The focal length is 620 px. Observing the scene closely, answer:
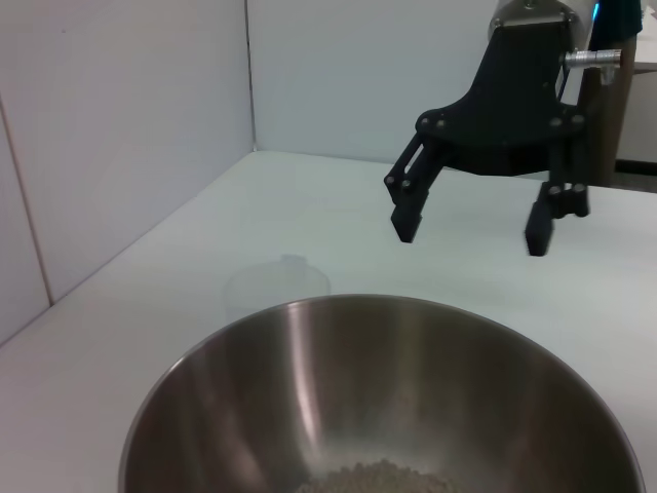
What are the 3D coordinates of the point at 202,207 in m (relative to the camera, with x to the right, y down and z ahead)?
(-0.132, -0.046, 0.695)

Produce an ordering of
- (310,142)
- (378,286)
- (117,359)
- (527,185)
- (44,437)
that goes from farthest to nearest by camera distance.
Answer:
(310,142), (527,185), (378,286), (117,359), (44,437)

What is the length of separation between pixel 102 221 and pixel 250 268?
0.141 m

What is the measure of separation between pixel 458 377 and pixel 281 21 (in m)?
0.554

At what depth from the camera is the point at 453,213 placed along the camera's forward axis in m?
0.681

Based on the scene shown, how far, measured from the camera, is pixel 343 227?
2.144 feet

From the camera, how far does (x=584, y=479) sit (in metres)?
0.295

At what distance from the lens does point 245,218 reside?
674 mm

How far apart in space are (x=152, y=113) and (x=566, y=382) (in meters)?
0.464

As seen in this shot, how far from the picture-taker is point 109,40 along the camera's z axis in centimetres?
54.3

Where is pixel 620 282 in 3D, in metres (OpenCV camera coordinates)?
(0.263, 0.030, 0.555)

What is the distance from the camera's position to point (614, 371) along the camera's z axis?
1.486ft

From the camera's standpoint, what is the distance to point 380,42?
0.745 m

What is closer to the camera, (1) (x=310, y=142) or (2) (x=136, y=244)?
(2) (x=136, y=244)

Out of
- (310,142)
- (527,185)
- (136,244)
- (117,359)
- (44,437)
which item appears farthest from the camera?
(310,142)

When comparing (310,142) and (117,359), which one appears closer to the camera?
(117,359)

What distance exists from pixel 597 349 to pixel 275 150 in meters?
0.509

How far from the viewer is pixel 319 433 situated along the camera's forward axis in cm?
37.4

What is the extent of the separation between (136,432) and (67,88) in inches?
13.18

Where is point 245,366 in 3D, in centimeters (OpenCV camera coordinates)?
(-4.3, 6.6, 35.2)

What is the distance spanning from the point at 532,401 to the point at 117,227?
416 mm

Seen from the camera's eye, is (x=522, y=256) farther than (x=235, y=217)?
No

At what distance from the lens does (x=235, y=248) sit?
0.615 metres
